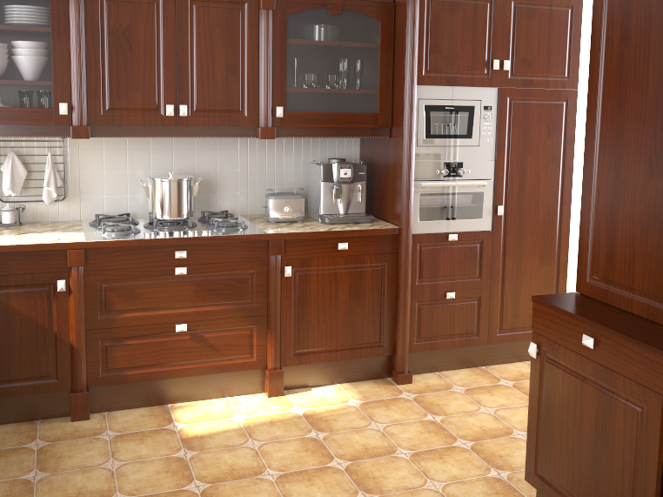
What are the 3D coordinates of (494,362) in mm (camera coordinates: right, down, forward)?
(909, 633, 4301)

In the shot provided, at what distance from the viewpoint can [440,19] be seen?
3.79 metres

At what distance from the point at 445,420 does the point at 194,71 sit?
1.98 meters

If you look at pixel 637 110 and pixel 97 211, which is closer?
pixel 637 110

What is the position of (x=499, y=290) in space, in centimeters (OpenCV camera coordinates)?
(92, 23, 421)

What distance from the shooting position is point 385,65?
3.86 m

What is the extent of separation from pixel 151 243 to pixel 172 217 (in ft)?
0.90

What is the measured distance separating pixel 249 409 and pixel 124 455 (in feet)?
2.15

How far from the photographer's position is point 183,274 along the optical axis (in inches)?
142

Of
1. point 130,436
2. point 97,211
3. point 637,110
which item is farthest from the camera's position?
point 97,211

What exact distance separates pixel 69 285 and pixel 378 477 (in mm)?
1569

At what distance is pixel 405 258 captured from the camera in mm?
3891

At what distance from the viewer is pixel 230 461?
316 cm

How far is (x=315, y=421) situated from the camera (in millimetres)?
3541

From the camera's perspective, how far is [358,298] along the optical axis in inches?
154

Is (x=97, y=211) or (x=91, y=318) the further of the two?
(x=97, y=211)

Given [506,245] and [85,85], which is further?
[506,245]

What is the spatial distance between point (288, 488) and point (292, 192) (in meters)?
1.60

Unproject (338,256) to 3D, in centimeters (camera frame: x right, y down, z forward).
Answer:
(3, 4, 385)

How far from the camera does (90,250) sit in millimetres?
3444

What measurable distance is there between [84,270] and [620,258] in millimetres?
2258

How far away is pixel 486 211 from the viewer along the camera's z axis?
4.09 metres

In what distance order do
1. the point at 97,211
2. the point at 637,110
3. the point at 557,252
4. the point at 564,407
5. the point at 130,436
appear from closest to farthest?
the point at 637,110, the point at 564,407, the point at 130,436, the point at 97,211, the point at 557,252
